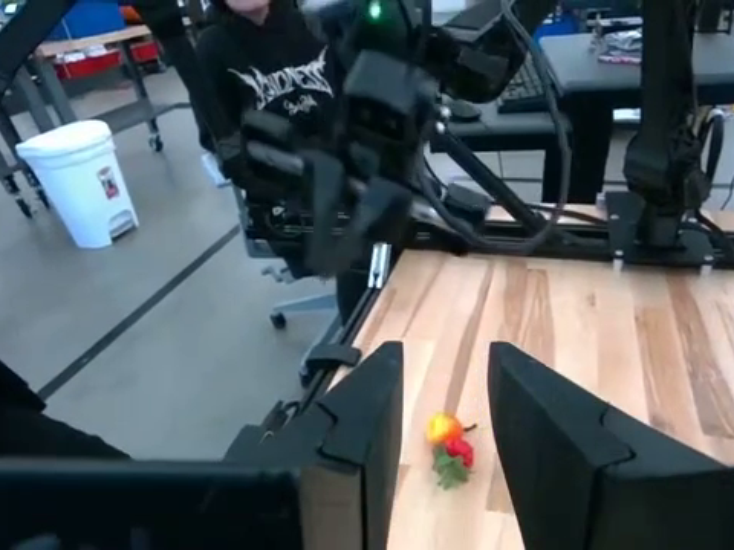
Which one is farther, camera-wise: the spot at pixel <45, 257> or the spot at pixel <251, 445>?
Answer:
the spot at pixel <45, 257>
Of the two, the spot at pixel <129, 217> and the spot at pixel <95, 286>, which is closest to the camera?
Answer:
the spot at pixel <95, 286>
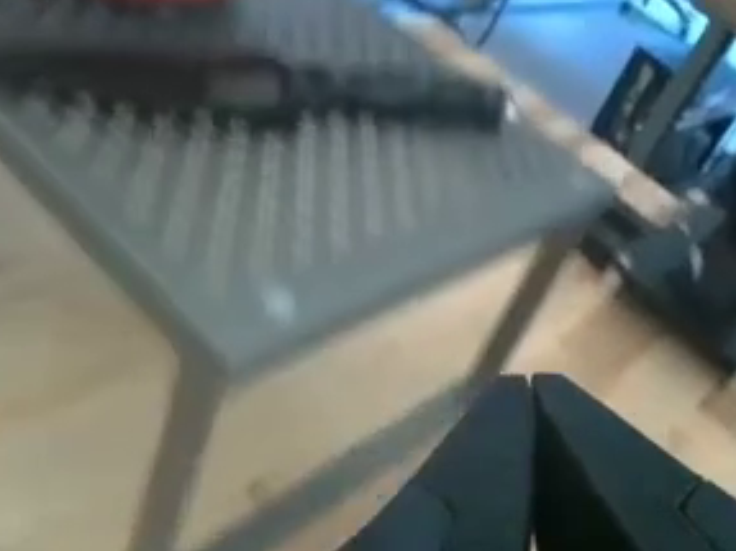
Which one is farther, camera-wise: the spot at pixel <639, 152> or the spot at pixel <611, 116>?
Answer:
the spot at pixel <611, 116>
Of the two, the spot at pixel <278, 142> and the spot at pixel <265, 11>, which is closest to the camera?
Answer:
the spot at pixel <278, 142>
